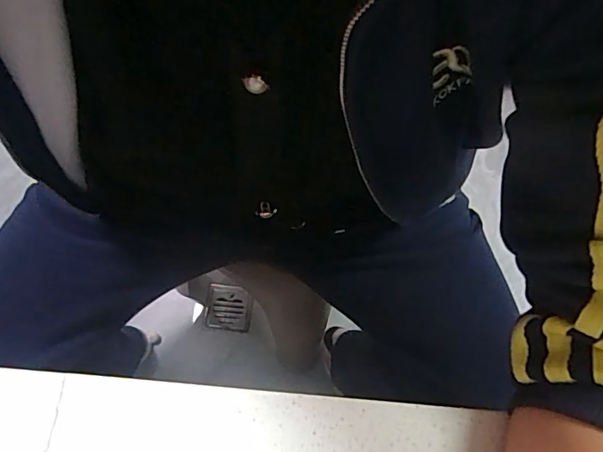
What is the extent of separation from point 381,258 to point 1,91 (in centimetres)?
42.5

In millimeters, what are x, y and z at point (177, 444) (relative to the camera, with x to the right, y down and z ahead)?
(-63, 110, 245)

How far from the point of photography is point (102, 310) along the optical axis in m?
0.562

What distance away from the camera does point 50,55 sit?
8.30 inches

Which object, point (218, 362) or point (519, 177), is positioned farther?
point (218, 362)

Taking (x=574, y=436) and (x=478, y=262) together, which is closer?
(x=574, y=436)

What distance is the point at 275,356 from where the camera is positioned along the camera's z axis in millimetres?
1022

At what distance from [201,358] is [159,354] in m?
0.088

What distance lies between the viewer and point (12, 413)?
24.5cm

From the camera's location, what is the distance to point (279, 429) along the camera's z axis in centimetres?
24.6

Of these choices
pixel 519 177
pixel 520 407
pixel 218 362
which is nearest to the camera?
pixel 520 407

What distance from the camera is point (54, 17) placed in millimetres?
198

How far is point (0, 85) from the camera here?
212 mm

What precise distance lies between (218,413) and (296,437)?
4.2cm

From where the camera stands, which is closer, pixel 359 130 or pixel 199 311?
pixel 359 130

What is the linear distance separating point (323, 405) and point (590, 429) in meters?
0.119

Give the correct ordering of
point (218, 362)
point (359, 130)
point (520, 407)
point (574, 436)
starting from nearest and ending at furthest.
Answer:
point (574, 436) → point (520, 407) → point (359, 130) → point (218, 362)

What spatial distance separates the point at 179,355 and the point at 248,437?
0.815m

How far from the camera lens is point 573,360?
0.703 ft

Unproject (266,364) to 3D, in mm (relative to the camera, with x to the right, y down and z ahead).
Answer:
(-73, 290, 1014)

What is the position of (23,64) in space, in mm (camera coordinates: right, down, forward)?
(-120, -70, 210)

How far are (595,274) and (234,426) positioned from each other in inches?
7.09

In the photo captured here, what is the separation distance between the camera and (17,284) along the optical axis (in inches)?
20.35
